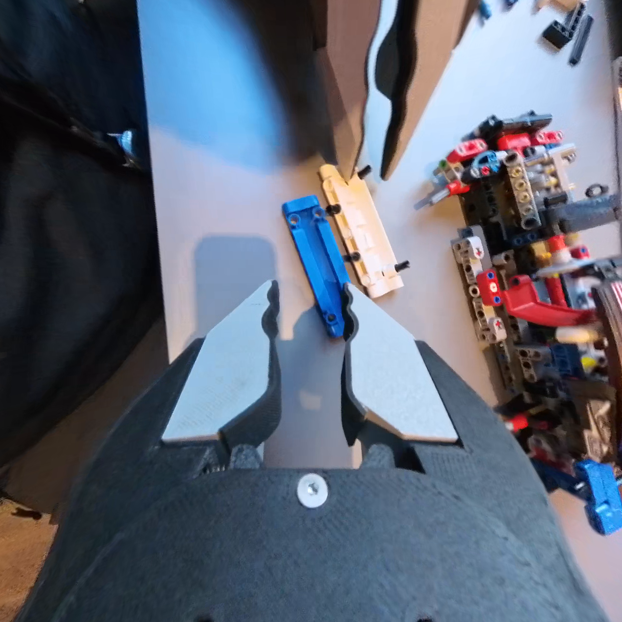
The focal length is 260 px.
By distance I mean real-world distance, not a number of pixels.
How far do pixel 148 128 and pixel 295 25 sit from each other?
0.406 feet

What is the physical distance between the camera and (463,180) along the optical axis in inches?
6.60

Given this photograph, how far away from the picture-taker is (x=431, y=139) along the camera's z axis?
7.54 inches

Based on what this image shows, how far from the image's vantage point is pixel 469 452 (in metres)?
0.061

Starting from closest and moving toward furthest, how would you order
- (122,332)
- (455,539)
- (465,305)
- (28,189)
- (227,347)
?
(455,539) → (227,347) → (28,189) → (122,332) → (465,305)

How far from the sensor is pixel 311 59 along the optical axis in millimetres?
178

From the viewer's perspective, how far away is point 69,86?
5.39 inches

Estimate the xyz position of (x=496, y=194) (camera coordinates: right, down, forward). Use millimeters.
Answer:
(126, -79, 177)

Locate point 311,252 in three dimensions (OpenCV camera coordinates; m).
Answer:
(0.000, -0.037, 0.162)

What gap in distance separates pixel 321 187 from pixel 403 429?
15.7cm

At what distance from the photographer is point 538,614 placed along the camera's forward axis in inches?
1.46

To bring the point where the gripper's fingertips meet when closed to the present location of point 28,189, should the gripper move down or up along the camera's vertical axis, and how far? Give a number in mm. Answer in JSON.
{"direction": "up", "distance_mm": 45}

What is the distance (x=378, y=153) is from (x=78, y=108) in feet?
0.580

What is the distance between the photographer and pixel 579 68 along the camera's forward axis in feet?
0.728

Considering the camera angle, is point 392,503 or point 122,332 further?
point 122,332

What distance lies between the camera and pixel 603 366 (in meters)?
0.134

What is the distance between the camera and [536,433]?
0.170 m

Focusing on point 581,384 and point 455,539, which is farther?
point 581,384

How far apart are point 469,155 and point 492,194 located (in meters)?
0.031

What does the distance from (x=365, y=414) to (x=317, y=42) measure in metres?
0.161

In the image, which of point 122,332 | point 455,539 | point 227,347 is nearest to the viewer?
point 455,539

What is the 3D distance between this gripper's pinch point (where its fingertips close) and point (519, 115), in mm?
225

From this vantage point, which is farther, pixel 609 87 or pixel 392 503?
pixel 609 87

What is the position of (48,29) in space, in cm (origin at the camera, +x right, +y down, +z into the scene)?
(-13.5, -14.4, 13.4)

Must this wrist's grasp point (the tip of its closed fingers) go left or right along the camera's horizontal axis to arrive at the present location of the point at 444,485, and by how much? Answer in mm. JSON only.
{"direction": "right", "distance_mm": 27}

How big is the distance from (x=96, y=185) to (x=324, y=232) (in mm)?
131

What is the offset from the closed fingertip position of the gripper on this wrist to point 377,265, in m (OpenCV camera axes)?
(0.045, -0.016, 0.023)
